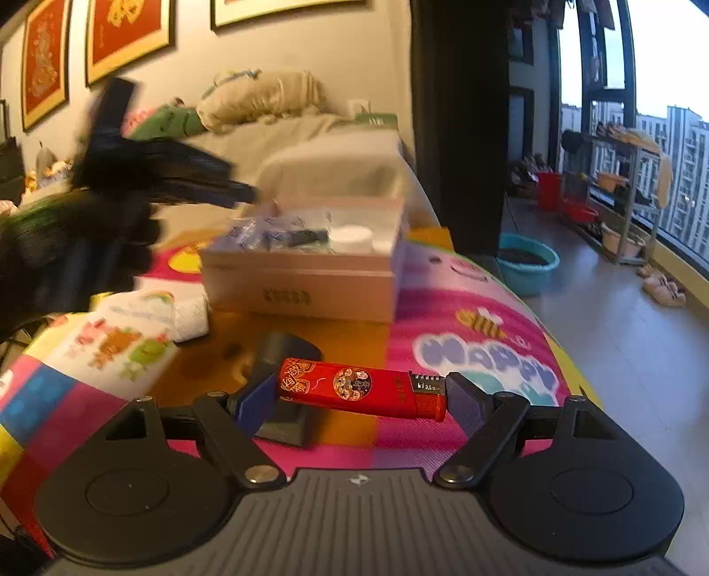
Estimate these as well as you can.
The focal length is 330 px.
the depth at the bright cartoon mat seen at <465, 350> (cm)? 26.6 cm
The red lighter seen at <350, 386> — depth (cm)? 13.4 cm
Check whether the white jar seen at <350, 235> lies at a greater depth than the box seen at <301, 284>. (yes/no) Yes
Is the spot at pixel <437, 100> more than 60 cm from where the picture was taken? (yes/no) Yes
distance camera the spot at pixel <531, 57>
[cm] 249.8 cm
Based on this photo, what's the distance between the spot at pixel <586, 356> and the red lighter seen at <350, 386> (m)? 1.236 m
